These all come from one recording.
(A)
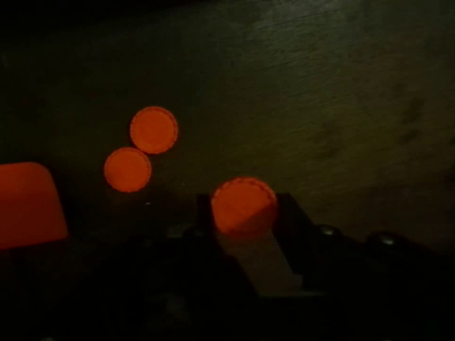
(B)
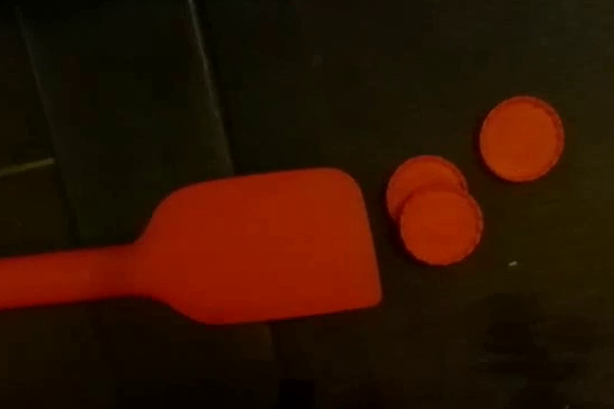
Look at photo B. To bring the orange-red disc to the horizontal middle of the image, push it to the left.
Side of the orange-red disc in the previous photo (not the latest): left.
